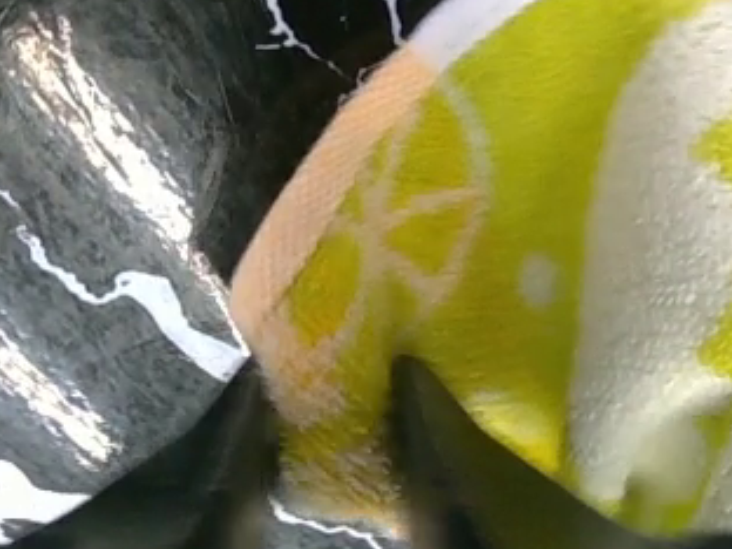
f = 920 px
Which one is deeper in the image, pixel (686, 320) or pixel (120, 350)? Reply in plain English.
Pixel (120, 350), it's more distant.
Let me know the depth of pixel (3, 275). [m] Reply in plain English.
The depth is 0.140 m.
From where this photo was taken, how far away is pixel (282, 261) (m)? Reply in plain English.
Roughly 0.126 m from the viewpoint.
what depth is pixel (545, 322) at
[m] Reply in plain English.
The camera is 0.129 m from pixel (545, 322).
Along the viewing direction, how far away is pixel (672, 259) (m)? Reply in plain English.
The camera is 0.117 m from pixel (672, 259).
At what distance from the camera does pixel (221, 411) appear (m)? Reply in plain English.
About 0.117 m.
